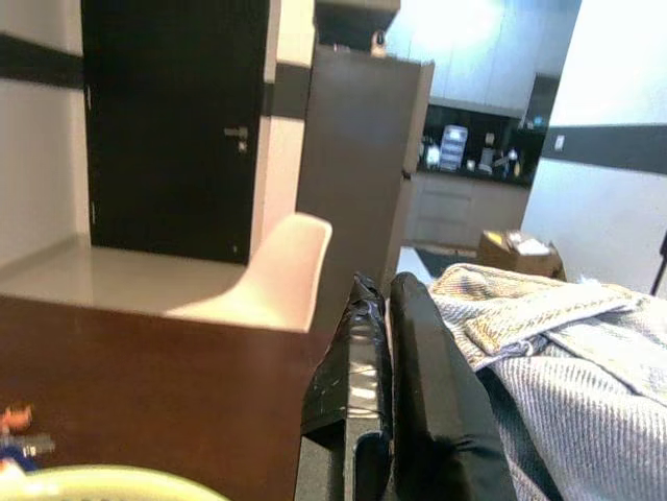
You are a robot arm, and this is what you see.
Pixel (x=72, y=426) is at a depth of 17.1 in.
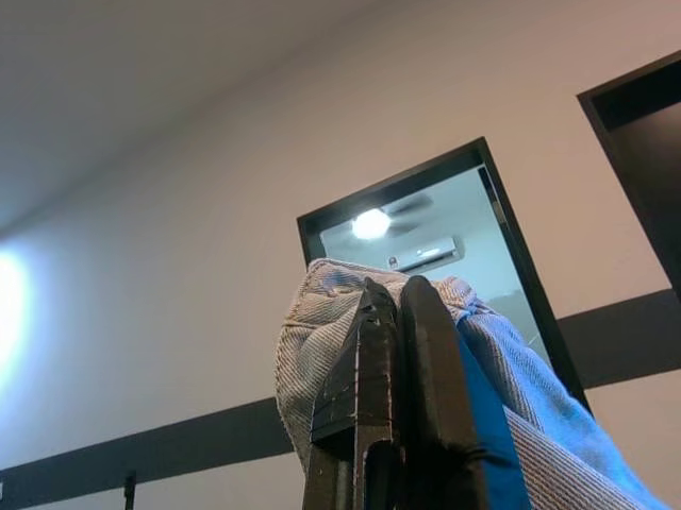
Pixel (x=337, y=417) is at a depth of 2.6 in.
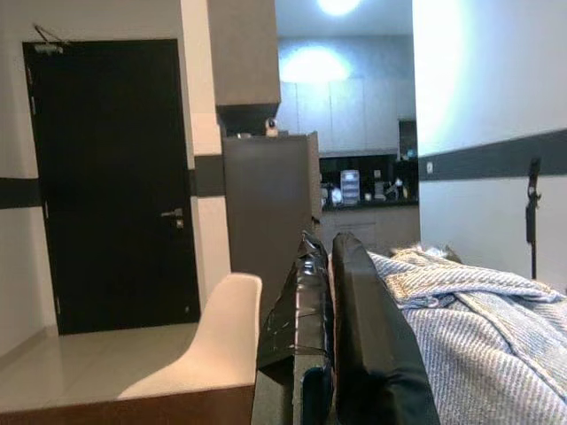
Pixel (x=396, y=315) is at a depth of 2.7 in.
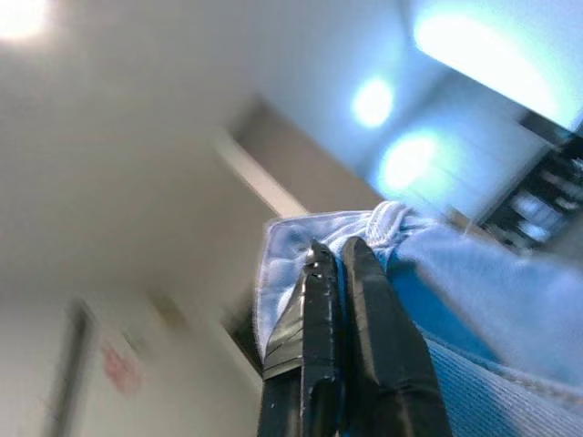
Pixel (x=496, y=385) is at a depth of 3.1 in.
